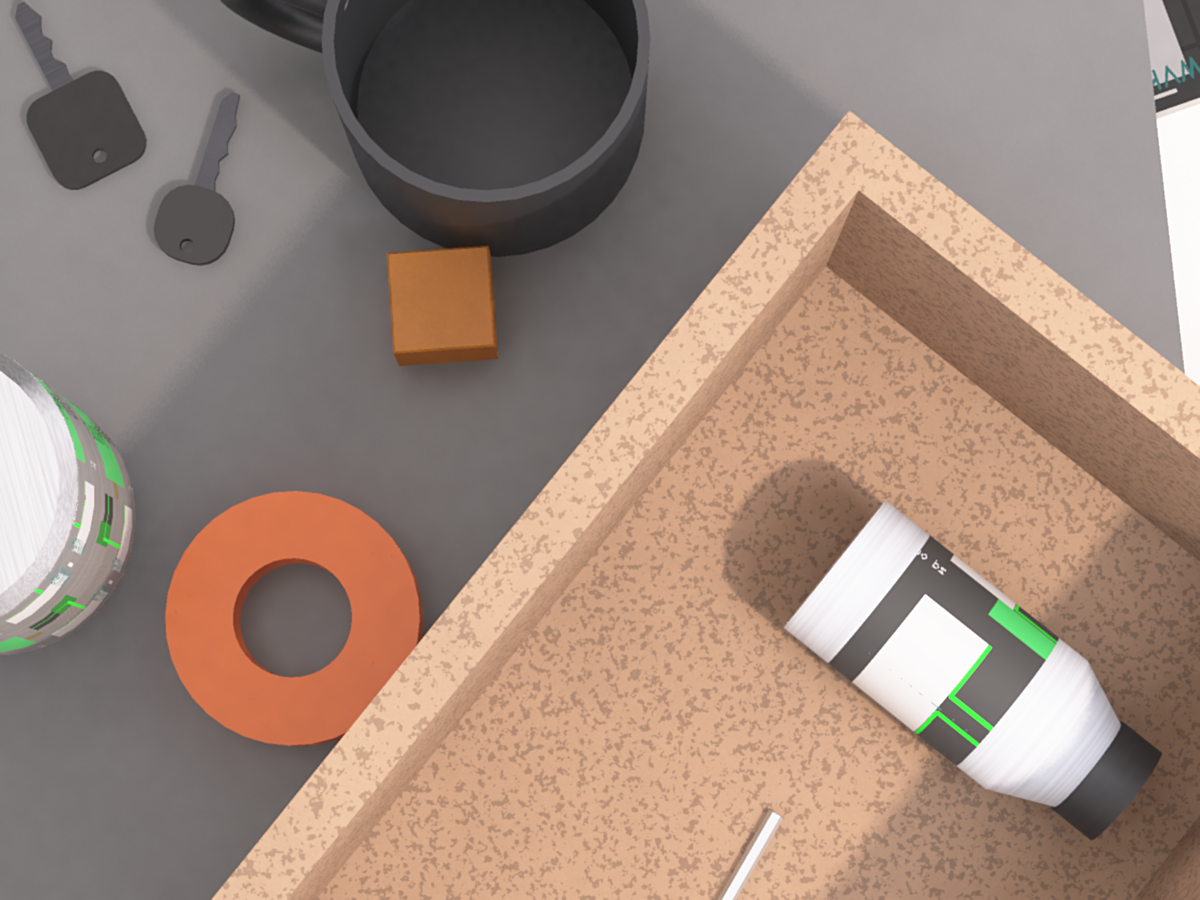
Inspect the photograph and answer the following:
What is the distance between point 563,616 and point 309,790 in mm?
139

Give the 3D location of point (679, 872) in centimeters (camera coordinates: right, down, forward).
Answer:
(2.2, 11.4, 90.5)

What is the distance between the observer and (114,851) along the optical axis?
908 millimetres

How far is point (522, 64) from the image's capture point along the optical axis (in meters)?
0.927

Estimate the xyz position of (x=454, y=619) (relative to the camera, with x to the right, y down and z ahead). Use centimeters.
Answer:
(-3.5, 4.0, 79.5)

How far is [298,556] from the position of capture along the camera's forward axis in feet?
2.945

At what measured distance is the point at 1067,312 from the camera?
80.2cm

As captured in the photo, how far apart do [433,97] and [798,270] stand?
0.151 metres

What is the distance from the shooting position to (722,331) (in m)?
0.802

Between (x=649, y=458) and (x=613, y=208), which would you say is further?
(x=613, y=208)

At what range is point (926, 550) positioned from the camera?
0.877 meters

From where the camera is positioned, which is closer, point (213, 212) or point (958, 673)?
point (958, 673)

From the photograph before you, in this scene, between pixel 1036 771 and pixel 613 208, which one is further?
pixel 613 208

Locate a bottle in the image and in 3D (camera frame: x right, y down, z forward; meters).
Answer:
(973,674), at (0.097, 0.058, 0.867)

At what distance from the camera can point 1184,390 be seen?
2.626 feet

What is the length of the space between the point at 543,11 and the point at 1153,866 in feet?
0.944

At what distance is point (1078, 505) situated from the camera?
3.002 feet

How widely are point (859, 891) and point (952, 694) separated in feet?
0.229
